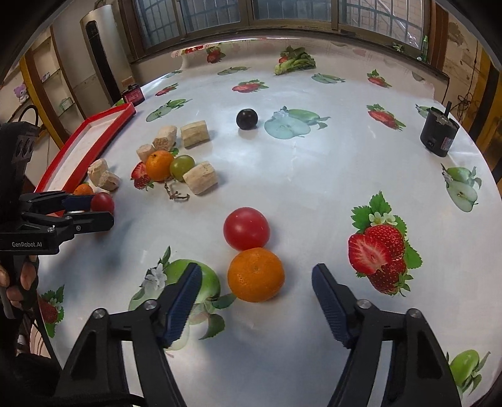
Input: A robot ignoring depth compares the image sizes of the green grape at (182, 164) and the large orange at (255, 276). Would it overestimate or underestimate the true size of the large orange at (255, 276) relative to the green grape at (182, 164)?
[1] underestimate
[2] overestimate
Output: [2] overestimate
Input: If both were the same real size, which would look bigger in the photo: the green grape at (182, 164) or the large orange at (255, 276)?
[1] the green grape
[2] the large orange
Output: [2] the large orange
